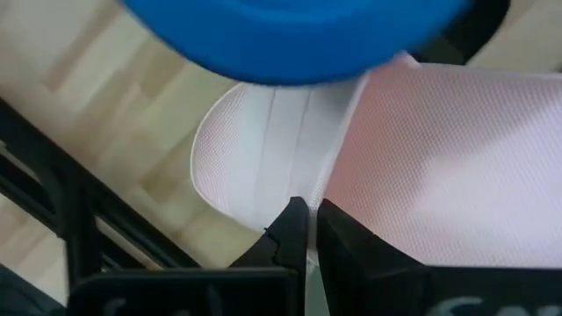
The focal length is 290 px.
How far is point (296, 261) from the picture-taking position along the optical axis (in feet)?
0.200

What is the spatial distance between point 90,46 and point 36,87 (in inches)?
2.89

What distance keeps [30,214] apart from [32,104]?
13.4cm

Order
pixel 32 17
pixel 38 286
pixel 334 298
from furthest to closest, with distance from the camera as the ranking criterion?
pixel 38 286 > pixel 32 17 > pixel 334 298

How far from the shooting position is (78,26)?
26.4cm

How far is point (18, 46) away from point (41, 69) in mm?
25

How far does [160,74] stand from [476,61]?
1.005 feet

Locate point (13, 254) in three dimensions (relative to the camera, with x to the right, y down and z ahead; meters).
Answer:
(-0.331, 0.115, 0.346)

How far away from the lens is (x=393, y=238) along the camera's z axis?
0.152m

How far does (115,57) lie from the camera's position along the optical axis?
0.275 metres

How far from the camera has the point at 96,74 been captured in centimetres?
28.1

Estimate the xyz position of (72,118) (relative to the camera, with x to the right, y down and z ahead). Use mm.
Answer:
(-221, -45, 295)

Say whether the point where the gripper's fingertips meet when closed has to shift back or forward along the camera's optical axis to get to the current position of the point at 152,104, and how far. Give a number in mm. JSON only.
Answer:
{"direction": "forward", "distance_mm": 185}

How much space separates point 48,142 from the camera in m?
0.301

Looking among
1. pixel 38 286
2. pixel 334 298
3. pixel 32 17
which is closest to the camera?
pixel 334 298

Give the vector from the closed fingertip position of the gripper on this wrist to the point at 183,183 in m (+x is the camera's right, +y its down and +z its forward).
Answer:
(-0.125, 0.007, 0.220)

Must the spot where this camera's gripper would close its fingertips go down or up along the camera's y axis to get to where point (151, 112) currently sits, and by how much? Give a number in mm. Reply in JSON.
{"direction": "up", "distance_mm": 70}

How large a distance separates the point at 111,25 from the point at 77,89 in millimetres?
76

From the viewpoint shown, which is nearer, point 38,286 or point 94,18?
point 94,18

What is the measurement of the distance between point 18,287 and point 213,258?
25.1cm

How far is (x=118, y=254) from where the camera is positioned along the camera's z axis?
344 millimetres

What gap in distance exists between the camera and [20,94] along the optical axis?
284 mm

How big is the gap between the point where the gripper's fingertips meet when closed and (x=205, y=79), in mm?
222

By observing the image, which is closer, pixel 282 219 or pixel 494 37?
pixel 282 219

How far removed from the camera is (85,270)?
0.806ft

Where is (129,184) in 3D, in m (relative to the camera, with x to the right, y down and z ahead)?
(-0.178, 0.028, 0.327)
